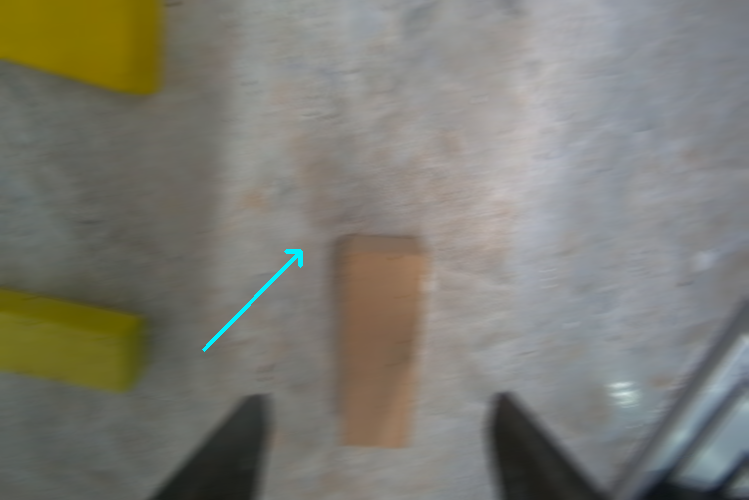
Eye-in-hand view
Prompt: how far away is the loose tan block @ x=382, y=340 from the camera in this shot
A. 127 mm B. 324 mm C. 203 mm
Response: A

